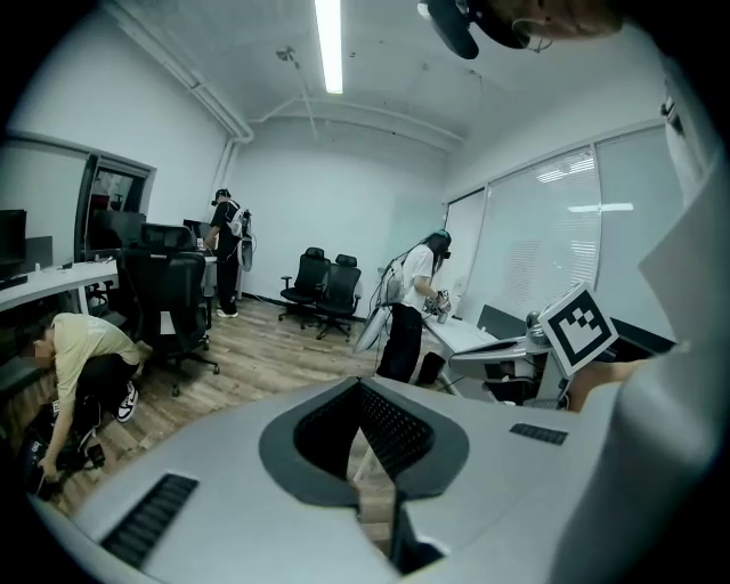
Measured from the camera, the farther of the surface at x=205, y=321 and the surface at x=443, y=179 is the surface at x=443, y=179.
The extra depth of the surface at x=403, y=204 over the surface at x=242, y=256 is 0.8 m.
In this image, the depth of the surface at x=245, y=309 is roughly 2.5 m.
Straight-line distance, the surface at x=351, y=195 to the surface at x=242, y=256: 1.9 m.
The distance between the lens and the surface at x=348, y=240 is 2.8 m.
